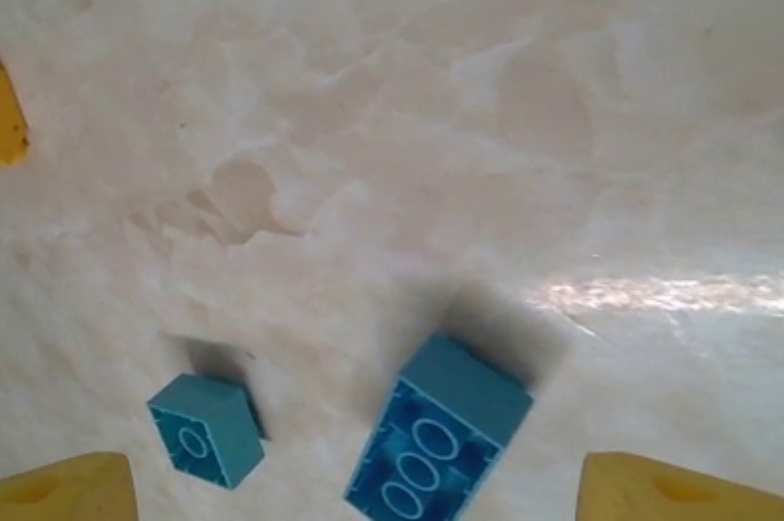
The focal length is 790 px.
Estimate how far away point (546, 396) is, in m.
0.203
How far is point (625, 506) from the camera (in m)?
0.079
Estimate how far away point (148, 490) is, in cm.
37.3
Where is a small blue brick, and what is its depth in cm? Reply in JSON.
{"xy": [456, 410], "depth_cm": 19.1}
